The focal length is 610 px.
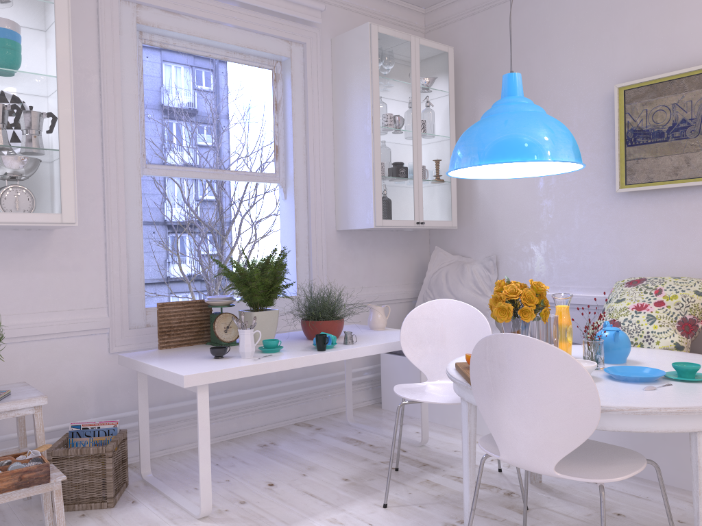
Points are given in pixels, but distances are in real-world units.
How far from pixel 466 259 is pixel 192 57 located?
2.34m

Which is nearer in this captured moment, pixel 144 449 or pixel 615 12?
pixel 144 449

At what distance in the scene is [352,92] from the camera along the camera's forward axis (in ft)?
13.1

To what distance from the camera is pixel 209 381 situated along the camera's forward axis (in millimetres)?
2459

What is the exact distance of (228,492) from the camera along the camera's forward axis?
109 inches

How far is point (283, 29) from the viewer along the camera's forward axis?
3.90 meters

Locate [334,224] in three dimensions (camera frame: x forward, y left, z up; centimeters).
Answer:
(417, 12, 27)

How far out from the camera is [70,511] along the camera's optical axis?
262 centimetres

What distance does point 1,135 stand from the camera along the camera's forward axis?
2.53 metres

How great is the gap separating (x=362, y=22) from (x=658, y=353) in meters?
3.02

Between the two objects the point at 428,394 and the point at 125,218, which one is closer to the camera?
the point at 428,394

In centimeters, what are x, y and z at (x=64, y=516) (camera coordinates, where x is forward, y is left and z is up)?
(233, 110, -97)

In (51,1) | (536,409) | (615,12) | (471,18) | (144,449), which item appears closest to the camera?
(536,409)

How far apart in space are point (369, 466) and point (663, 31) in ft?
9.43

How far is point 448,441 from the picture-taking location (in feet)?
11.3

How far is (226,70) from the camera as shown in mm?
3807

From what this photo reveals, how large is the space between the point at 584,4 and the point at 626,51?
0.44 metres

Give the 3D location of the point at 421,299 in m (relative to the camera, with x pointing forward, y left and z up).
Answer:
(4.53, -0.52, -0.27)

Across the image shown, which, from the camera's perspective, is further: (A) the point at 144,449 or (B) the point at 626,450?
(A) the point at 144,449

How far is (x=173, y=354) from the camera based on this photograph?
9.52ft

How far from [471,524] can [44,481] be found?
156 cm

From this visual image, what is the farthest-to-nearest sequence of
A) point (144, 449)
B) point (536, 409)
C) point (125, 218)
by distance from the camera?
point (125, 218) → point (144, 449) → point (536, 409)

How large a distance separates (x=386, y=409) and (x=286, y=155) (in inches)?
72.6
